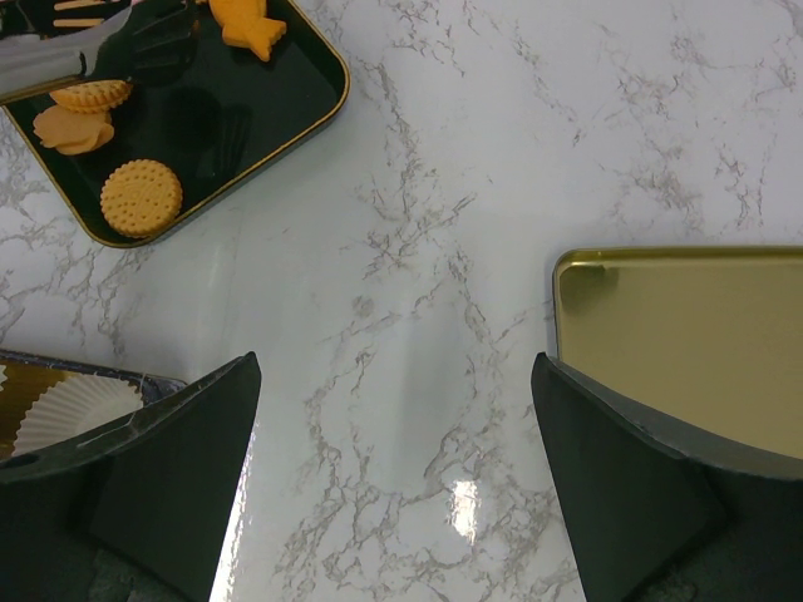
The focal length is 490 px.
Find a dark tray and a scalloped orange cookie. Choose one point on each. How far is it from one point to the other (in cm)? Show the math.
Dark tray: at (239, 109), depth ≈ 31.3 cm
Scalloped orange cookie: at (141, 195), depth ≈ 28.9 cm
Difference across the image ≈ 7.8 cm
Depth difference = 31.3 − 28.9 = 2.4 cm
Total distance = √(difference across the image² + depth difference²) = √(7.8² + 2.4²) = 8.2 cm
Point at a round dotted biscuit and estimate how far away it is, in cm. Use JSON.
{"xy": [93, 97], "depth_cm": 29.2}
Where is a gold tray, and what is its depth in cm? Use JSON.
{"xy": [690, 331], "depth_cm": 28.1}
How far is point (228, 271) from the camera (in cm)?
29.5
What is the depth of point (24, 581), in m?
0.061
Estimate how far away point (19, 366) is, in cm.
25.3
